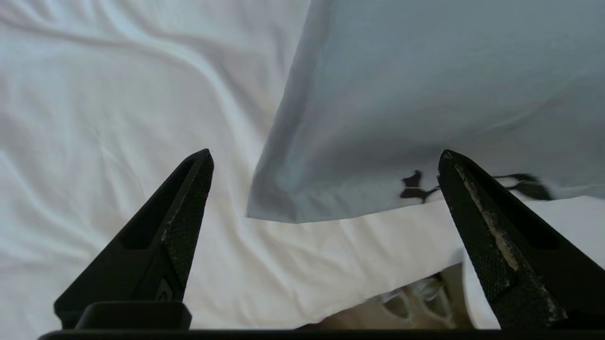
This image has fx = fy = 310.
### quick q: the spot at pixel 114,137 under 40 centimeters from the cam?
Yes

### How much distance separates the camera from the spot at pixel 53,97? A rough figure will do.
25 centimeters

### The spot at pixel 114,137 from the spot at pixel 53,97, distance? A rough figure will do.
6 centimeters

### Is it the spot at pixel 52,162 or the spot at pixel 362,307 that's closer to the camera?
The spot at pixel 52,162

### depth check: the spot at pixel 27,176 vs the spot at pixel 417,297, which is farther
The spot at pixel 417,297

### What is the depth value of the spot at pixel 165,171? A rough figure will do.
27 centimeters

